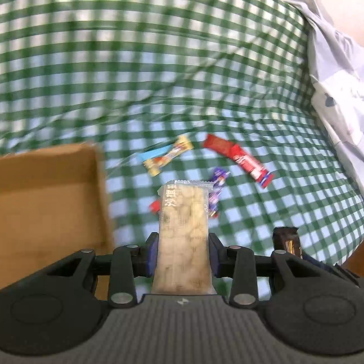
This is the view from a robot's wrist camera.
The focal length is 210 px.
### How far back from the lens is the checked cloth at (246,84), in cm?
About 62.9 centimetres

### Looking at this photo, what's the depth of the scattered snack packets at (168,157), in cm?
About 48.8 centimetres

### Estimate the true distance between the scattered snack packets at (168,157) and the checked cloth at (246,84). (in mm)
About 398 millimetres

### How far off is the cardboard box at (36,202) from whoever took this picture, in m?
About 0.332 metres

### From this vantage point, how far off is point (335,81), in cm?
About 63.9 centimetres

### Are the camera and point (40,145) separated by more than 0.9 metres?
No

